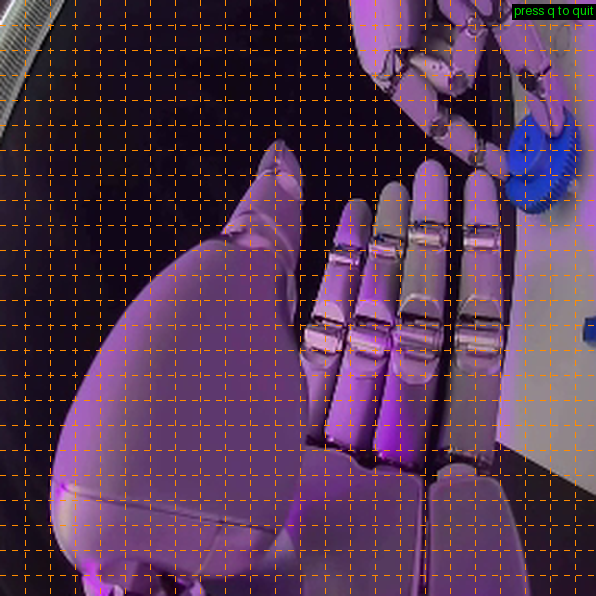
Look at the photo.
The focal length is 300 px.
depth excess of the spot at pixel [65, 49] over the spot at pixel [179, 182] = 16.2 cm
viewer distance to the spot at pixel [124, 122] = 60.5 cm
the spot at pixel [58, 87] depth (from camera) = 69.0 cm
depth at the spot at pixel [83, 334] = 54.9 cm
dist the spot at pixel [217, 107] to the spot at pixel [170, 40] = 26.4 cm
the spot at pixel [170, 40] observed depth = 61.8 cm
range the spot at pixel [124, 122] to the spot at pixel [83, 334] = 41.9 cm
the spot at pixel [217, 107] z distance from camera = 56.7 cm
